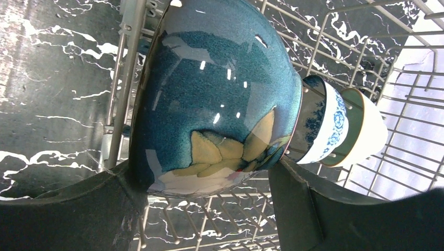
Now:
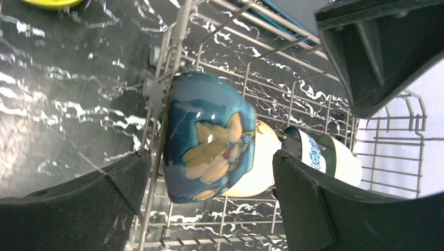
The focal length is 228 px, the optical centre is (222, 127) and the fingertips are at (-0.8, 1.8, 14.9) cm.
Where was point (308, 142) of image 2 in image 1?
[334, 99]
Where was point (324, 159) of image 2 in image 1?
[348, 122]
